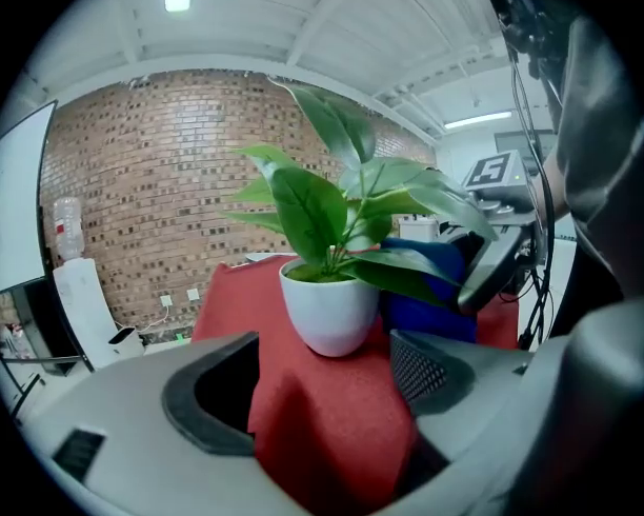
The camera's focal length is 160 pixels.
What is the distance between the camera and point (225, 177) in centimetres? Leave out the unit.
121.6
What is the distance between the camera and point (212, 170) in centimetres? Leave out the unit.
114.2
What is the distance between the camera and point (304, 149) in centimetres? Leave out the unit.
152.7
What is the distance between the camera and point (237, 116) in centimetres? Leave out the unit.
112.7
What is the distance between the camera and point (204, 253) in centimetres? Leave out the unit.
123.9
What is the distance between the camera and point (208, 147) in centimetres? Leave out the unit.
108.3
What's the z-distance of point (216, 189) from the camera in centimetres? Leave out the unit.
119.5
